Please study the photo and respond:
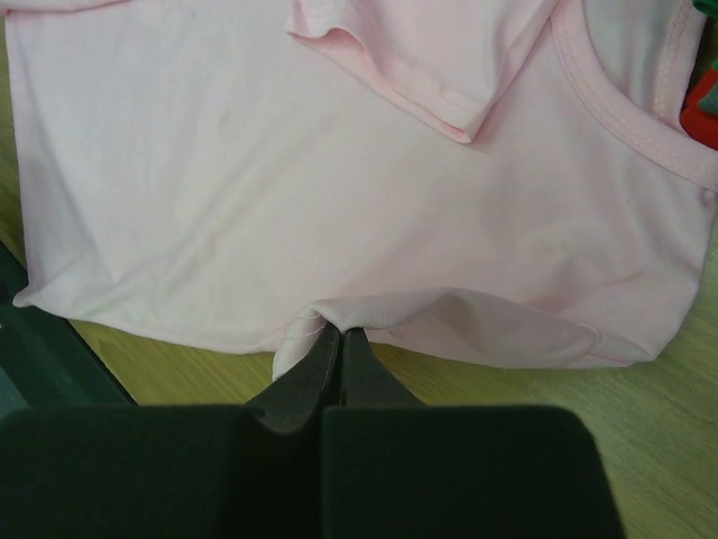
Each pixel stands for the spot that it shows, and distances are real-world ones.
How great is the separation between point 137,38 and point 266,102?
14.2 cm

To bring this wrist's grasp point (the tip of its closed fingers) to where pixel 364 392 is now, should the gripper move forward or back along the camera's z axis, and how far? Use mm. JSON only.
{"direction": "back", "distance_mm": 64}

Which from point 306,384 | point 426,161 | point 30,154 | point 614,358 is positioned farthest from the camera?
point 30,154

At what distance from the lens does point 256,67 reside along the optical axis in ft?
0.970

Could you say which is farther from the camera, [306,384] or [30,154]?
[30,154]

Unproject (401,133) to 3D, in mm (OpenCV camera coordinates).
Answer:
(22, -80, 253)

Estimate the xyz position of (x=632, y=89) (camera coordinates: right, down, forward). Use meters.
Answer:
(0.123, -0.083, 0.199)

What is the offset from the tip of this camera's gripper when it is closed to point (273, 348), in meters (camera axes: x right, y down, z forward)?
(-0.056, 0.034, 0.160)

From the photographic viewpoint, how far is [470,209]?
0.239 meters

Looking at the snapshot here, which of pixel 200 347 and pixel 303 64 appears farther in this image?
pixel 200 347

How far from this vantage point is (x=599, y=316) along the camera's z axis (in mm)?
213

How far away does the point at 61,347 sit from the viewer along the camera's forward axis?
44.7 centimetres

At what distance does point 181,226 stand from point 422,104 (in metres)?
0.211

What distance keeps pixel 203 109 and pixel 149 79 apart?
0.212ft

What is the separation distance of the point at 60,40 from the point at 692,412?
54.0 centimetres

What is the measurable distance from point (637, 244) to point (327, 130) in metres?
0.183

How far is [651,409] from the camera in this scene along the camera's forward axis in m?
0.207

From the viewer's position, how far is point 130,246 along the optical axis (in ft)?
1.242

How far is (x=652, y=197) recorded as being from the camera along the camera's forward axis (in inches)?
7.74

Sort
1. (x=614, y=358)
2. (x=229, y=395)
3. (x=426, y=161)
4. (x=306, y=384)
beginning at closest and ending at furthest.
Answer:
(x=306, y=384)
(x=614, y=358)
(x=426, y=161)
(x=229, y=395)

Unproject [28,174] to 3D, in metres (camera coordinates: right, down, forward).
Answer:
(-0.339, -0.099, 0.442)

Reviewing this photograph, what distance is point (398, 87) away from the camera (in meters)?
0.250

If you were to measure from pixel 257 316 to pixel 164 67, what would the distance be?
0.666ft

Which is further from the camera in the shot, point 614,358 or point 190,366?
point 190,366

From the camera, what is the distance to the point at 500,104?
227 mm

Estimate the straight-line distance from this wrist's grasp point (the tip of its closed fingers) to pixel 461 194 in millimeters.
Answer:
125

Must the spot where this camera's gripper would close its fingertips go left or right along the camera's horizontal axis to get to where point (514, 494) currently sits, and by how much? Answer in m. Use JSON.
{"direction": "right", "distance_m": 0.016}
